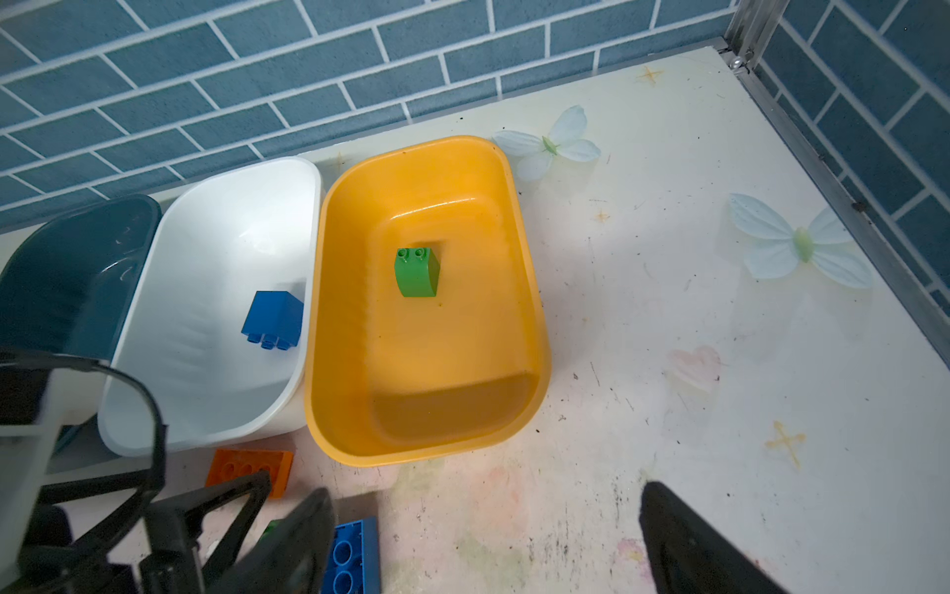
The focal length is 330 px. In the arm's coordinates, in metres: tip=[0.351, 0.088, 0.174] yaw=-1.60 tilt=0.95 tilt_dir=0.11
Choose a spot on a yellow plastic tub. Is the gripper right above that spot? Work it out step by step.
Yellow plastic tub: pixel (463, 412)
Going straight down, the gripper lands at: (524, 495)
Offset right in the picture ~ -0.044 m
Offset up in the picture ~ 0.056 m
Picture right, in the arm's axes = (cos(yaw), sin(yaw)) = (cos(-1.60), sin(-1.60)) = (-0.029, -1.000)
Picture up, in the arm's axes = (-sin(yaw), cos(yaw)) = (1.000, -0.029)
Move = offset right * picture right + offset up * picture up = -0.044 * (-0.029, -1.000) + 0.056 * (1.000, -0.029) = (0.057, 0.042) m
Goal = tip + move = (0.351, 0.088) + (0.057, 0.042) = (0.408, 0.130) m
Distance to move = sqrt(0.057**2 + 0.042**2) = 0.071 m
Lined up (within 0.02 m)? 0.071 >= 0.02, so no
